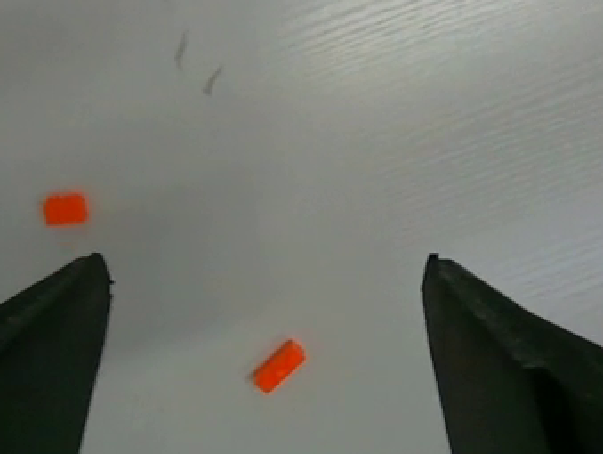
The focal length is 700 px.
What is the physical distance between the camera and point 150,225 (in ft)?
0.95

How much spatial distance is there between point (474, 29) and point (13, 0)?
18.4 cm

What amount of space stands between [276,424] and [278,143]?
12.8 cm

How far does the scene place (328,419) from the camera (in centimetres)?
32.2

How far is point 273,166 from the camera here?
29.0cm

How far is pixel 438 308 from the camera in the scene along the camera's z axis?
0.453ft

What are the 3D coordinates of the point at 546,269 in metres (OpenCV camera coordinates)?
(0.110, 0.019, 0.316)

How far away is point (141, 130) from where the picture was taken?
0.917 feet

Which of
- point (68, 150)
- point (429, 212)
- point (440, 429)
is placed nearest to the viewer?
point (68, 150)

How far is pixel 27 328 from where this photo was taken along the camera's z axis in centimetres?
10.6

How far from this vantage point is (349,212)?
0.30 metres

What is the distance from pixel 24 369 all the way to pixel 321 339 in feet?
0.70

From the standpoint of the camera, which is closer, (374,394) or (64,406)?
(64,406)

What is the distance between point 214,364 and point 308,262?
0.06m

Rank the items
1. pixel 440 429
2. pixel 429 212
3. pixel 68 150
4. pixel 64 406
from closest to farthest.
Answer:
pixel 64 406 → pixel 68 150 → pixel 429 212 → pixel 440 429

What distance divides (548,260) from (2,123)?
9.45 inches

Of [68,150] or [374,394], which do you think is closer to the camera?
[68,150]

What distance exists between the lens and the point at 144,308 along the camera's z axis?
299 millimetres

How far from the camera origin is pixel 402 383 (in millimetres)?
322

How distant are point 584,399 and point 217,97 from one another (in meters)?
0.23

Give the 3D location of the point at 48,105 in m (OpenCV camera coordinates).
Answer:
(-0.100, -0.048, 0.273)

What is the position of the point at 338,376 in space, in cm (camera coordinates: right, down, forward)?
(1.7, 6.7, 31.8)
